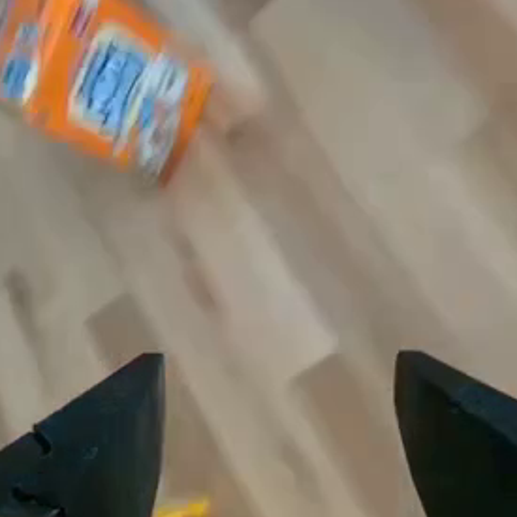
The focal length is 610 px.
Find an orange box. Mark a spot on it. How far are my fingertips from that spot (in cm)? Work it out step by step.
Where the fingertips would meet: at (290, 376), depth: about 10.9 cm
Orange box: at (87, 66), depth: about 28.9 cm
Forward = object depth - fingertip depth = 28.9 - 10.9 = 18.0 cm
Right of the fingertips: about -7.8 cm
Down from the fingertips: about -11.6 cm
Distance = sqrt(forward^2 + right^2 + down^2) = sqrt(18.0^2 + (-7.8)^2 + (-11.6)^2) = 22.8 cm
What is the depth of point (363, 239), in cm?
32.7
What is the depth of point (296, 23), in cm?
35.7
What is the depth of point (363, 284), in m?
0.325
